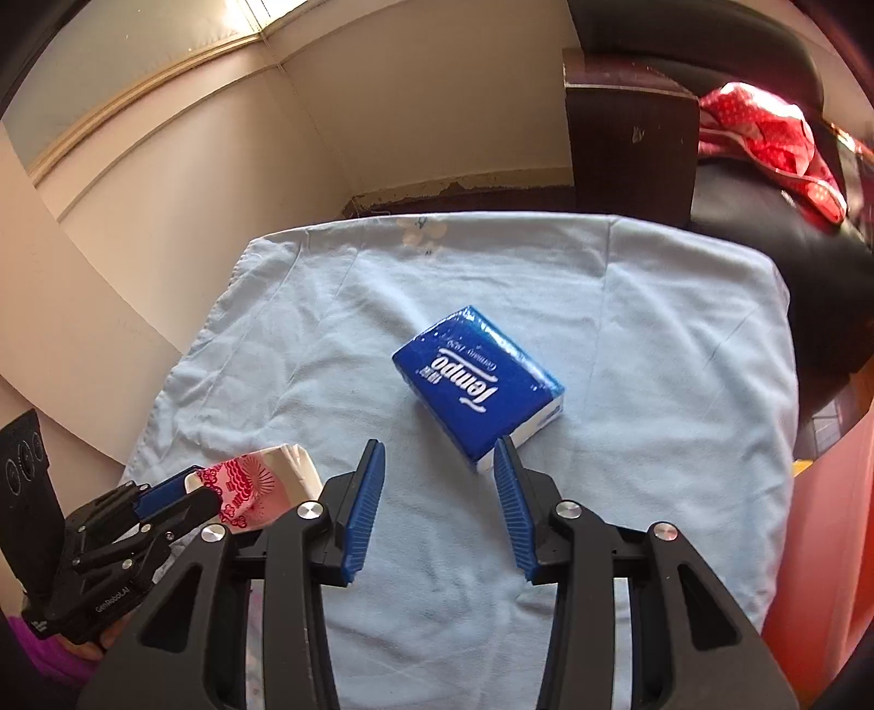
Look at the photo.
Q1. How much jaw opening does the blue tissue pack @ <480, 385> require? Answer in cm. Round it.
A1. I'd estimate 5 cm.

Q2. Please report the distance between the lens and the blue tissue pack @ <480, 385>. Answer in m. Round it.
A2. The camera is 0.15 m from the blue tissue pack @ <480, 385>.

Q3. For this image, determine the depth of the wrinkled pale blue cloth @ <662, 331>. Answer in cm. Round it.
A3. I'd estimate 16 cm.

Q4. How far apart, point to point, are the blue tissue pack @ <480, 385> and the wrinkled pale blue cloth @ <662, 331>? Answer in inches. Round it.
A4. Looks like 4 in.

